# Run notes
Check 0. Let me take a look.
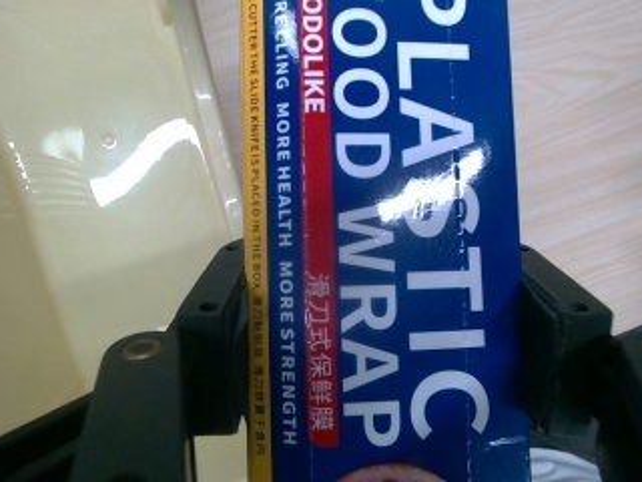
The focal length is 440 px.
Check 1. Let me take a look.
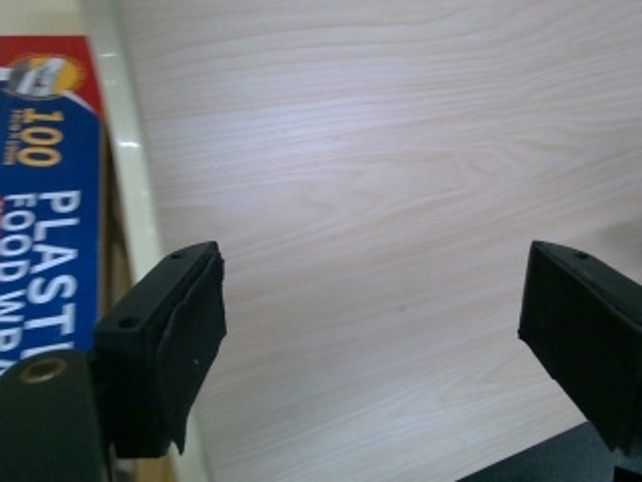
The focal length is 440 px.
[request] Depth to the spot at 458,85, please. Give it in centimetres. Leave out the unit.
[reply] 34.7
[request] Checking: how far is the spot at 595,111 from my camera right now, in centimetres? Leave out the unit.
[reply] 38.8
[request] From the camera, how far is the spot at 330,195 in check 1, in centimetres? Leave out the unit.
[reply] 31.7
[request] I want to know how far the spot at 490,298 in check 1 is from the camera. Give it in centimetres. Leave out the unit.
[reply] 35.6
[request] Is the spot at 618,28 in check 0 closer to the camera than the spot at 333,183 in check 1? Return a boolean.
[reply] false
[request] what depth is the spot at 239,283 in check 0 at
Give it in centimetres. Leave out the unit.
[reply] 8.3
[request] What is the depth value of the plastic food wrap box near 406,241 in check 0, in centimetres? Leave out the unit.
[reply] 8.2
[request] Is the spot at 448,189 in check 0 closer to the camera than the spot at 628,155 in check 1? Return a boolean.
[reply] true
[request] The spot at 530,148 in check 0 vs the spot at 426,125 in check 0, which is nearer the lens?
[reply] spot at 426,125 in check 0
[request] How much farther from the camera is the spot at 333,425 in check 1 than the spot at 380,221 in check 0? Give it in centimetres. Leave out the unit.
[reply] 23.6
